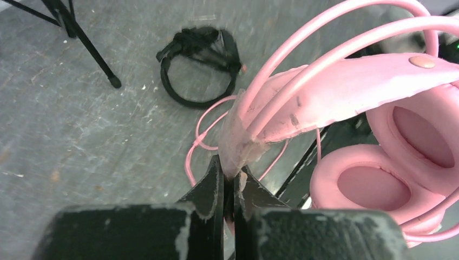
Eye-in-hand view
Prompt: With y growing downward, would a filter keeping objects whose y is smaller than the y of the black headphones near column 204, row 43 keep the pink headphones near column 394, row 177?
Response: No.

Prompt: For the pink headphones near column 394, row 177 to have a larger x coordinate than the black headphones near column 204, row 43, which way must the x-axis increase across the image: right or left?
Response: Right.

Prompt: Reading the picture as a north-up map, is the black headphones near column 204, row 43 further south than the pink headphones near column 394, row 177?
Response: No.

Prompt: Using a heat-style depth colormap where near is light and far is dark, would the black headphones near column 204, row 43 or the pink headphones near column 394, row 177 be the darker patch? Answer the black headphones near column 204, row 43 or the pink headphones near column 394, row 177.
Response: The black headphones.

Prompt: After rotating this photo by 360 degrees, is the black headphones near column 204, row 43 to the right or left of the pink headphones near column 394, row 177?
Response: Left.

